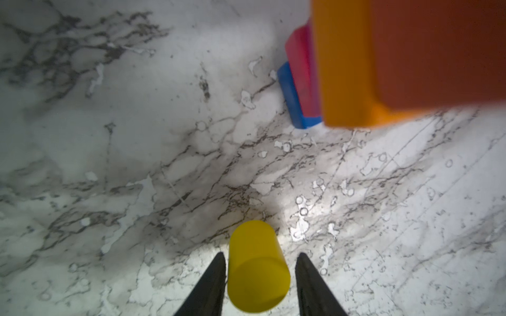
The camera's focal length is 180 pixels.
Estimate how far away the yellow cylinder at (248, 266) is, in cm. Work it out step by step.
Real size ~ 2.7 cm
Edge pixels: (228, 266), (287, 266)
Size in pixels = 287 - 228 = 59 px
Distance from the camera = focal length * real size / size in pixels = 180 * 2.7 / 59 = 8.2 cm
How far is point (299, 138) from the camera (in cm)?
10.2
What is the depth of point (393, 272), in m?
0.135
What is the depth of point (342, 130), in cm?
10.5
